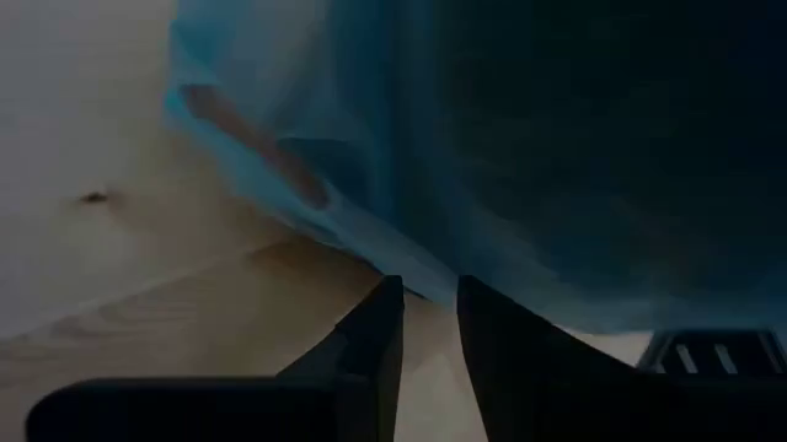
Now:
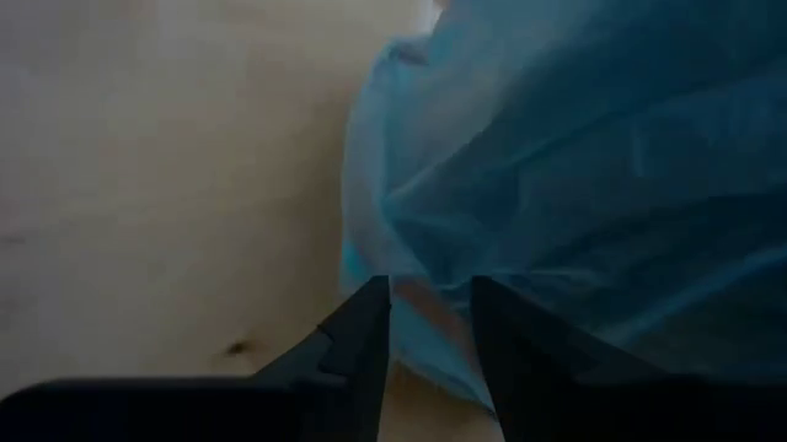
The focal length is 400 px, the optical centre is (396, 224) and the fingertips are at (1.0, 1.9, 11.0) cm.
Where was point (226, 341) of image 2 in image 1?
[80, 193]
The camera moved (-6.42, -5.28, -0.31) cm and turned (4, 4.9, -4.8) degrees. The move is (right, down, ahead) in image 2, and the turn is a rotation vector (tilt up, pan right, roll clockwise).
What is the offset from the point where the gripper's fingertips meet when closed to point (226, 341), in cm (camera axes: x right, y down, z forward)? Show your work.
Match in image 1: (80, 193)
Lens distortion: small
With the camera's turn undone = (80, 193) rotated by (-4, -4.9, 4.8) degrees = (25, 190)
Parallax in x = 25 - 226 = -201 px
Pixels from centre = 25 - 396 = -371 px
Depth = (focal length × move right - pixels from centre × move ahead) / parallax = (400 × (-6.42) - (-371) × (-0.31)) / (-201) = (-2568 - 115.01) / (-201) = -2683.01 / (-201) = 13.3 cm
Right of the camera = (x - centre x) × depth / focal length = (226 - 396) × 13.3 / 400 = -5.7 cm
Down from the camera = (y - centre y) × depth / focal length = (341 - 224) × 13.3 / 400 = 3.9 cm
From the fingertips = (right, down, depth) - fingertips = (-5.7, 3.9, 13.3) - (1.0, 1.9, 11.0) = (-6.7, 2.0, 2.3) cm
Between the fingers? no
